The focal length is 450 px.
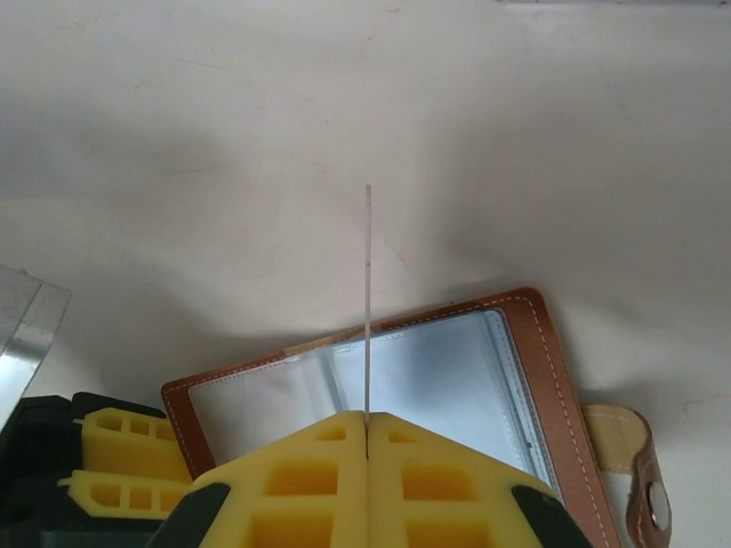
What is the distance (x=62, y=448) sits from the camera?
168mm

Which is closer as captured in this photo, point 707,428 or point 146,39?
point 707,428

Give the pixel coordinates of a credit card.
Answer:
(367, 296)

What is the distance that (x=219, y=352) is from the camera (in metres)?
0.20

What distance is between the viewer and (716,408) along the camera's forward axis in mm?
130

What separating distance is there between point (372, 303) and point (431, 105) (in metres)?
0.07

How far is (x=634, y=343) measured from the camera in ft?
0.45

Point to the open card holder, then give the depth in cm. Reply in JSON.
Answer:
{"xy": [456, 367], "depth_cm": 15.9}

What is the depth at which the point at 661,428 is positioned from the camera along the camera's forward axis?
0.14 meters

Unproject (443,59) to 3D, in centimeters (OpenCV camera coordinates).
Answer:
(2.7, -7.3, 15.2)

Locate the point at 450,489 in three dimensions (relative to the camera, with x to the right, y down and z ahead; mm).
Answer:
(14, 35, 72)

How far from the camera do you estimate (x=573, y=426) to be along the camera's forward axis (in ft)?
0.48

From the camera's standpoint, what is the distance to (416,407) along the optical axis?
165 millimetres

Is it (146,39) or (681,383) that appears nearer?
(681,383)

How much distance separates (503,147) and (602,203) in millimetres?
35

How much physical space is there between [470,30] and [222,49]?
103mm

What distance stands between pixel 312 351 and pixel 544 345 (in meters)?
0.09

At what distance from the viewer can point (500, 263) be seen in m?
0.15

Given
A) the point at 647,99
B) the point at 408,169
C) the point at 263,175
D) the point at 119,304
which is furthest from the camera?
the point at 119,304
